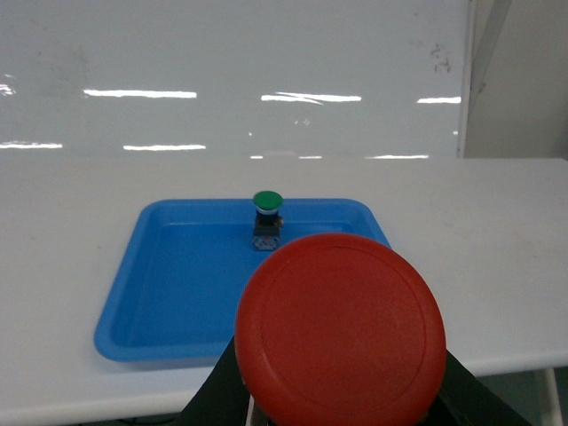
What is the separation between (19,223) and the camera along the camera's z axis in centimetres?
50.1

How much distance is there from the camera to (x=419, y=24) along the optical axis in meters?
0.745

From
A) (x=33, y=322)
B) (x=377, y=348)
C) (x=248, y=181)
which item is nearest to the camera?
(x=377, y=348)

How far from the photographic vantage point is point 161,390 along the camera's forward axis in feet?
1.050

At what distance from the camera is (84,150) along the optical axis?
677 mm

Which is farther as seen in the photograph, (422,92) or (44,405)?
(422,92)

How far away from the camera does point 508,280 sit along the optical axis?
48.7 centimetres

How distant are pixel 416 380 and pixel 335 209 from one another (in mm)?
488

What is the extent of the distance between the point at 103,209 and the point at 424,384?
574 millimetres

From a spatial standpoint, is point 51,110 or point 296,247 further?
point 51,110

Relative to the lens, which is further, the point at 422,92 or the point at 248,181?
the point at 422,92

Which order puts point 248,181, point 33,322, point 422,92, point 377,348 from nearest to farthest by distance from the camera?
point 377,348
point 33,322
point 248,181
point 422,92

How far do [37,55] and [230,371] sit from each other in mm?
771

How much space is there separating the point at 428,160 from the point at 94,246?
66.3cm

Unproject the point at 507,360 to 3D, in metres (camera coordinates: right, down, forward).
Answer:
(0.227, 0.147, 0.384)

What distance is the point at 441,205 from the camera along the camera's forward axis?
63.1cm

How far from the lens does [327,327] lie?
0.064 metres

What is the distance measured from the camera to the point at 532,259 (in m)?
0.528

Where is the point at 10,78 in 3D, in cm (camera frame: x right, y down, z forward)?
(-49.4, -25.4, 62.2)

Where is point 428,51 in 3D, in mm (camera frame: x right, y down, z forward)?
(284, -368, 760)

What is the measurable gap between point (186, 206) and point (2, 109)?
0.426m

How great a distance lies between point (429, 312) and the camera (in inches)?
2.57

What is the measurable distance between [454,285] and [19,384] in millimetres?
482
